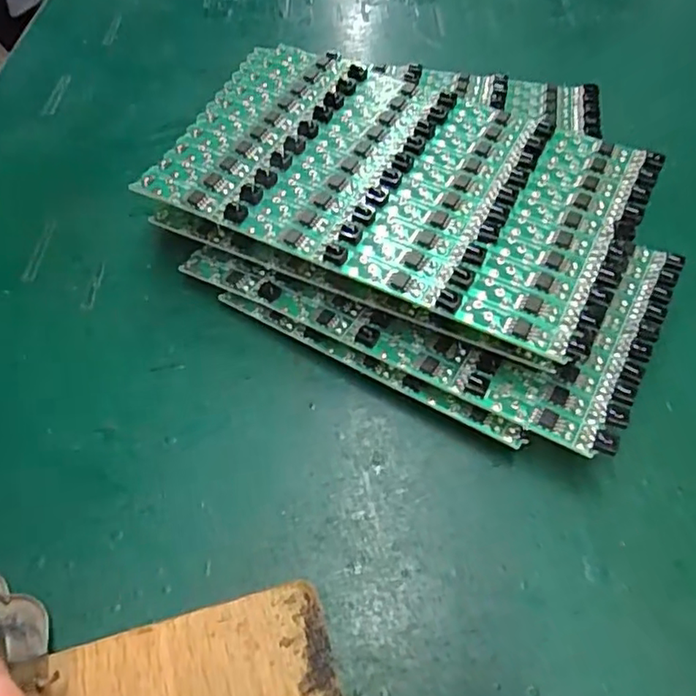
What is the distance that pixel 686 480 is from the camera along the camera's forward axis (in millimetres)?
147

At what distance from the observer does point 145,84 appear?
26.1 cm

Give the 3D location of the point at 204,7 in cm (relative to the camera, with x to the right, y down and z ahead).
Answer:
(-7.2, -17.2, 29.5)

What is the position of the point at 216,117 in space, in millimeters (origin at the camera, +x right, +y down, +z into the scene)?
(-42, -73, 185)

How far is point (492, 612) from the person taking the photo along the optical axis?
0.424ft

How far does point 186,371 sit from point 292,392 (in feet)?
0.10

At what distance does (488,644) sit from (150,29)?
307 millimetres

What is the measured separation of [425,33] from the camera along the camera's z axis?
0.915ft

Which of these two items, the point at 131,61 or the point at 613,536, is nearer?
the point at 613,536

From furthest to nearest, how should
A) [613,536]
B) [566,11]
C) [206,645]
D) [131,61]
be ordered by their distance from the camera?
[566,11] > [131,61] > [613,536] > [206,645]

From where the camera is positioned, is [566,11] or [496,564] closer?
[496,564]

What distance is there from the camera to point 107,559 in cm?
13.6

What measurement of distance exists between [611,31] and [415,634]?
0.994 feet

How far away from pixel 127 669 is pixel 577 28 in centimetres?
32.1

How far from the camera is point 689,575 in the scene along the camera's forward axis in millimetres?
134

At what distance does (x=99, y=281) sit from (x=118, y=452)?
0.06 m

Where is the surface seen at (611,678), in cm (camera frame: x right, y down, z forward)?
(5.5, 6.8, 12.1)

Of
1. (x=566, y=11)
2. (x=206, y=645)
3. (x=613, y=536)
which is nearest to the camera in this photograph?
(x=206, y=645)

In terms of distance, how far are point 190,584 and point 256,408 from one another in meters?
0.05

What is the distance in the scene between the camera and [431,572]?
0.13m

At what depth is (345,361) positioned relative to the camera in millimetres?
161

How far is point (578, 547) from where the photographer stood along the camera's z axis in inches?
5.43

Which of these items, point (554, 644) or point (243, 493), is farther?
point (243, 493)
